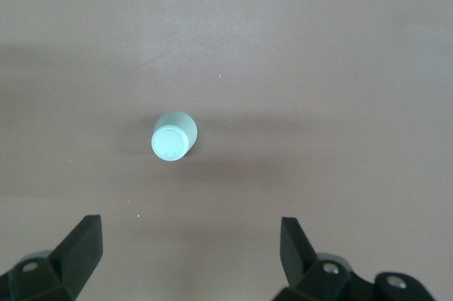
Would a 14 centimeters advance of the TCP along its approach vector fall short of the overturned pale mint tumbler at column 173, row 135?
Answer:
Yes
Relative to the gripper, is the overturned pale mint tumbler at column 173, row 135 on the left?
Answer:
Yes
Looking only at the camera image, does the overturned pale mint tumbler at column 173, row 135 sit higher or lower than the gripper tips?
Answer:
Higher
